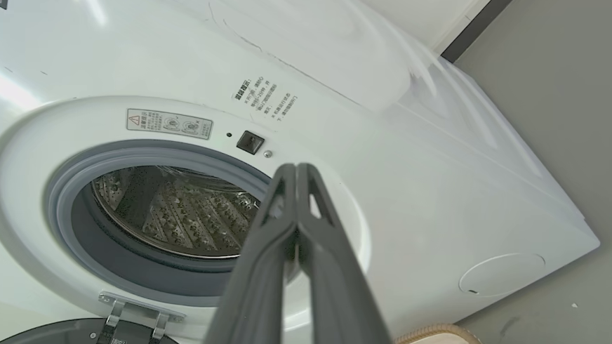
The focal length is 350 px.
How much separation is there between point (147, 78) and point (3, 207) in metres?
0.312

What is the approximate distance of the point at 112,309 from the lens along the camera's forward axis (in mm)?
588

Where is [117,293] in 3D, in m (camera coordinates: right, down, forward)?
(-0.310, 0.199, 0.562)

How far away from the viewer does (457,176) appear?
36.6 cm

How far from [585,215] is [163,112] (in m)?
0.590

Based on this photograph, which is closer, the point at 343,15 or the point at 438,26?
the point at 343,15

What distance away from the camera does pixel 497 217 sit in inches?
16.23

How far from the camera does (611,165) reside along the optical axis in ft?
1.658

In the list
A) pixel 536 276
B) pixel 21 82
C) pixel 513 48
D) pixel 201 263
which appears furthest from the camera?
pixel 513 48

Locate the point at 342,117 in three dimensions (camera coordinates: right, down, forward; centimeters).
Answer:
(3.3, -4.9, 31.2)

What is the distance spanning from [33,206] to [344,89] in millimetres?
412

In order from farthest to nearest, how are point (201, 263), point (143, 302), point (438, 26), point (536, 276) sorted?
point (438, 26) > point (201, 263) > point (143, 302) > point (536, 276)

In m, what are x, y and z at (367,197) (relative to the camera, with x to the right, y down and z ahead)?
(0.066, 0.027, 0.382)

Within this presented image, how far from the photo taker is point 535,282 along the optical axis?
1.768ft

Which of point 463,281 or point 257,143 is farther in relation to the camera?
point 463,281

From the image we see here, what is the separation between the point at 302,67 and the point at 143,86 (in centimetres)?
13.6

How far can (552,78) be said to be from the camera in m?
0.643

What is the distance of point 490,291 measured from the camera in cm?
52.5

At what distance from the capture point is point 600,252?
0.479 meters

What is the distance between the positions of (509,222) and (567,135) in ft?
0.925

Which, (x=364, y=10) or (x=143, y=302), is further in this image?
(x=364, y=10)

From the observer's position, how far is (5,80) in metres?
0.281

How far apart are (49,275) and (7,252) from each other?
8.1 centimetres
